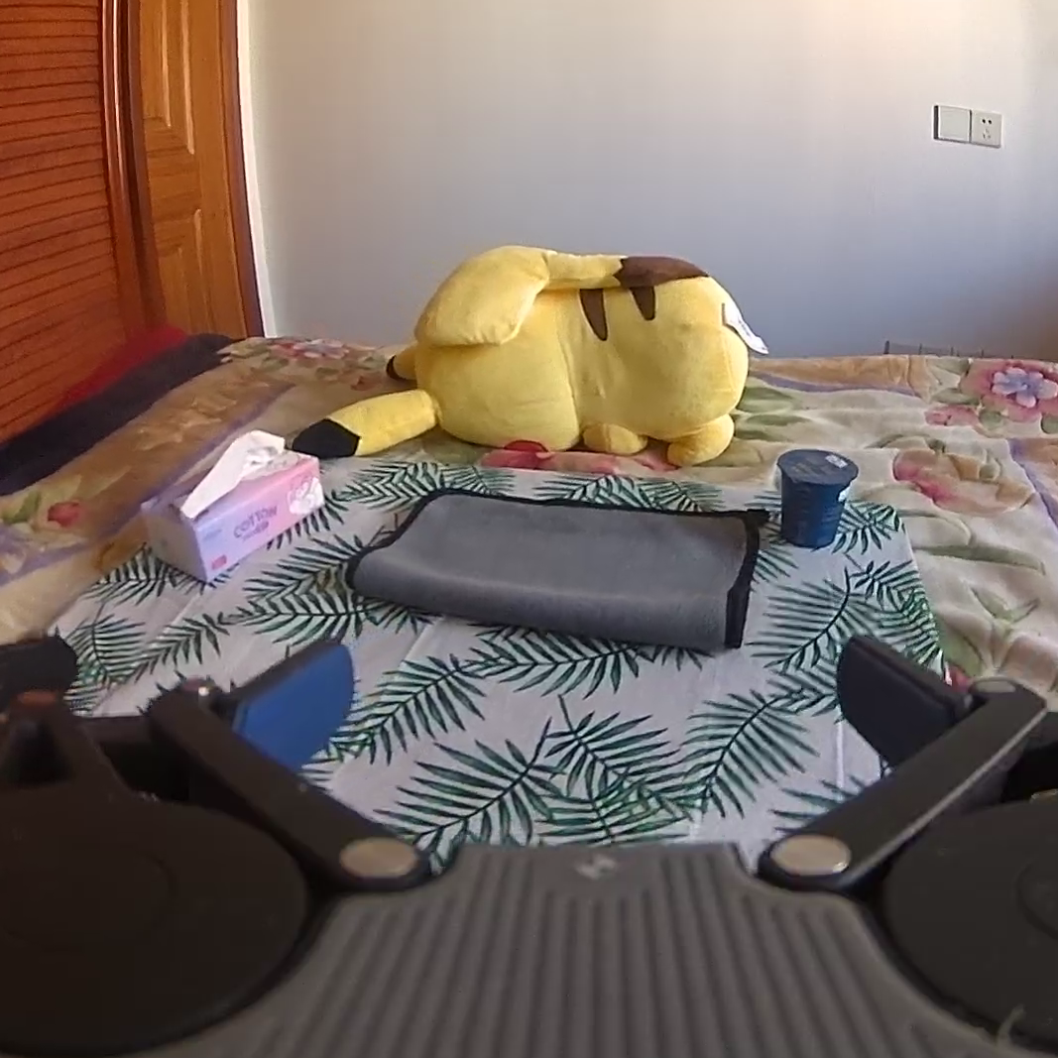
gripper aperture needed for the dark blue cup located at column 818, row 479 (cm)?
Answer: Roughly 5.1 cm.
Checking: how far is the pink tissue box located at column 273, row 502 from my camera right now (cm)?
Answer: I'd say 57.5 cm.
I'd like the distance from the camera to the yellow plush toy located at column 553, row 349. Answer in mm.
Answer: About 764 mm from the camera.
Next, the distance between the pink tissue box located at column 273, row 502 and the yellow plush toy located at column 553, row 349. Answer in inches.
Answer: Around 13.1 in.
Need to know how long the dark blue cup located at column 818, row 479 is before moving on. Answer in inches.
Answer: around 3.1 in
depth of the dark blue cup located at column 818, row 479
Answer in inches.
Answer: Estimated at 21.6 in.
